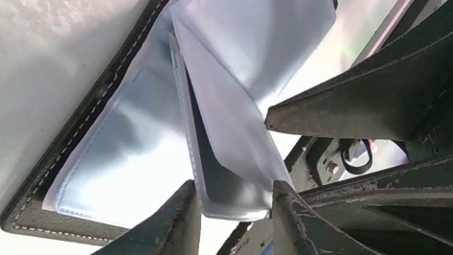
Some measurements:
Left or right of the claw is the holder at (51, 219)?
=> left
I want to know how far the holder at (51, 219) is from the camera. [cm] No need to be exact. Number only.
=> 14
